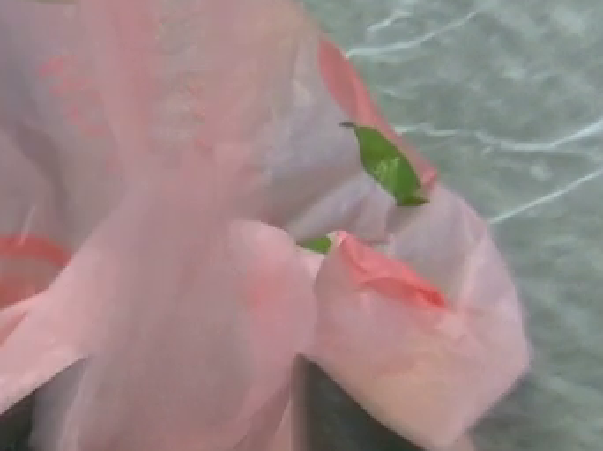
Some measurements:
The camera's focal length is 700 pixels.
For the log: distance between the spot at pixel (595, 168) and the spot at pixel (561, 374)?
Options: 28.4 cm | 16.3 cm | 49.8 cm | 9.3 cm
9.3 cm
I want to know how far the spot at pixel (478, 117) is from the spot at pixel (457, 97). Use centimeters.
1.4 cm.
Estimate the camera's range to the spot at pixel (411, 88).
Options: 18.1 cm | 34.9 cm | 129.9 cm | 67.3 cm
34.9 cm
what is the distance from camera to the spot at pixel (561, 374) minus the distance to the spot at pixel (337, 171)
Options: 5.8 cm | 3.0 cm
5.8 cm
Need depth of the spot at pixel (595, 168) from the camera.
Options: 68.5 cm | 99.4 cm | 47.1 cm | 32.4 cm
32.4 cm
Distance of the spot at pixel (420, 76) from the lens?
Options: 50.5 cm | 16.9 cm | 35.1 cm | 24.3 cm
35.1 cm
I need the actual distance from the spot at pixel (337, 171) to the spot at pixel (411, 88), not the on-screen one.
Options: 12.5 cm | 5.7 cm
12.5 cm
